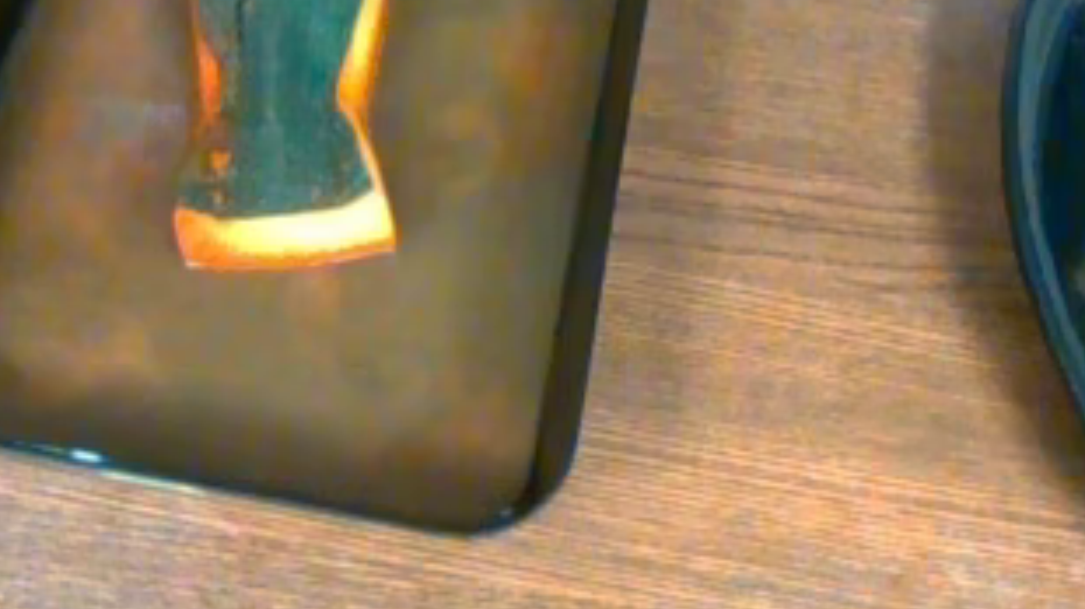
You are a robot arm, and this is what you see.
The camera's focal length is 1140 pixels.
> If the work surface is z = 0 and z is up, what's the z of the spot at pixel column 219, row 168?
28 millimeters
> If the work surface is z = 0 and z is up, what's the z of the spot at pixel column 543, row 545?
0 millimeters
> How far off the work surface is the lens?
291 millimeters
